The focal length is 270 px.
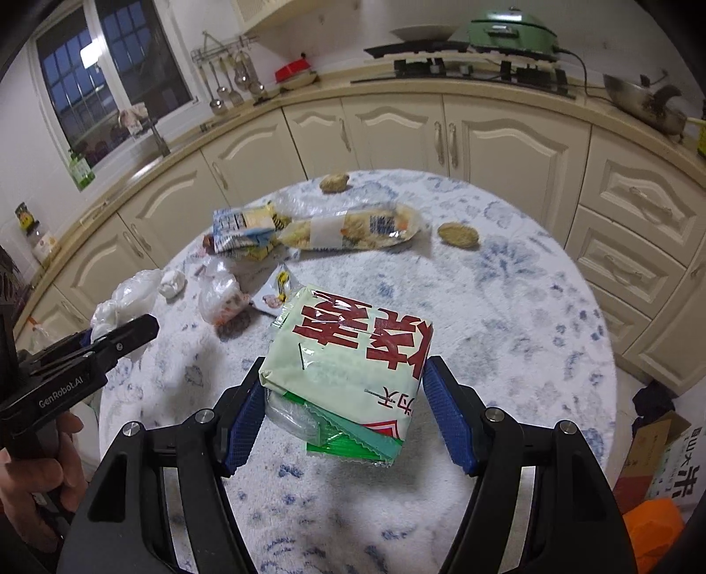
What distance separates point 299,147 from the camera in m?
1.170

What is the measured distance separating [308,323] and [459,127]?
74.2 centimetres

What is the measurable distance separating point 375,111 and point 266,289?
0.777m

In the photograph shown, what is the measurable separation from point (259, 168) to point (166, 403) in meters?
1.161

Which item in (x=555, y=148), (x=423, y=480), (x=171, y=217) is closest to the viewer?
(x=423, y=480)

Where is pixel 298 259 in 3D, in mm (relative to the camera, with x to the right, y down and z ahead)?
(-52, -33, 289)

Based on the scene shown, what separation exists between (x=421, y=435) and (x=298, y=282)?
172mm

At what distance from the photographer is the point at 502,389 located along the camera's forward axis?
150 millimetres

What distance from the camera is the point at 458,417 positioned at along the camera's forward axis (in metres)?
0.074

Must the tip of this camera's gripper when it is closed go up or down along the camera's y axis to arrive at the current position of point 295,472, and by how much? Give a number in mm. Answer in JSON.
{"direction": "down", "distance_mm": 83}

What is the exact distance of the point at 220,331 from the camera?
0.819 feet

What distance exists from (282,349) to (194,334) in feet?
0.677

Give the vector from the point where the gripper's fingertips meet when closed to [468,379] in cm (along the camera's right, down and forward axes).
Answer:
(8.0, 2.3, 3.3)

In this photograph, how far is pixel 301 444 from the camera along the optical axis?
161 millimetres

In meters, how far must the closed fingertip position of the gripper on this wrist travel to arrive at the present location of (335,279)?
0.135

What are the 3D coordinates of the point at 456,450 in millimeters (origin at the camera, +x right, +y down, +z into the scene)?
(35, 51, 71)

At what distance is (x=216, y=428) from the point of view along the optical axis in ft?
0.229

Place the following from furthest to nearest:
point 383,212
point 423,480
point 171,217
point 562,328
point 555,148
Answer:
point 171,217 > point 555,148 > point 383,212 > point 562,328 > point 423,480

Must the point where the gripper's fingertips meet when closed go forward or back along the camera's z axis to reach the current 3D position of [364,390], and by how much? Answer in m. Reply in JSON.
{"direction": "back", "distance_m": 0.032}

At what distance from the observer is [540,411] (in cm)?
13.0

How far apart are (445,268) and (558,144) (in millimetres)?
556

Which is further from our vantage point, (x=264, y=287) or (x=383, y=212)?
(x=264, y=287)

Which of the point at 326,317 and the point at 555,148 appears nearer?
the point at 326,317

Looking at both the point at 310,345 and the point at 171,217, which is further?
the point at 171,217

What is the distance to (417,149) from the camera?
29.97 inches

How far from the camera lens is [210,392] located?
8.05 inches

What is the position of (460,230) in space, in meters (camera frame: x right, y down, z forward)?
(0.105, -0.055, 0.231)
